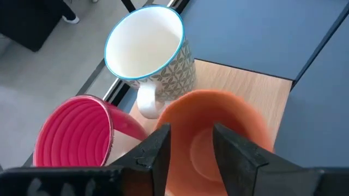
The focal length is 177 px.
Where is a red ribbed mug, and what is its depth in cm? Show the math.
Pixel: (73, 130)
Endpoints: (40, 131), (143, 129)
Apparent size = √((143 − 40)² + (131 − 129)²) = 103 px
Actual size ≈ 9.6 cm
Distance = focal length × actual size ÷ apparent size = 177 × 9.6 ÷ 103 = 16.5 cm
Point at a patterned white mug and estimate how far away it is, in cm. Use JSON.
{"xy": [147, 49], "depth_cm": 16.1}
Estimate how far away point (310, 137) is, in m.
0.221
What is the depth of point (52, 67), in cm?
171.9
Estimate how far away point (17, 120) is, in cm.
163.3
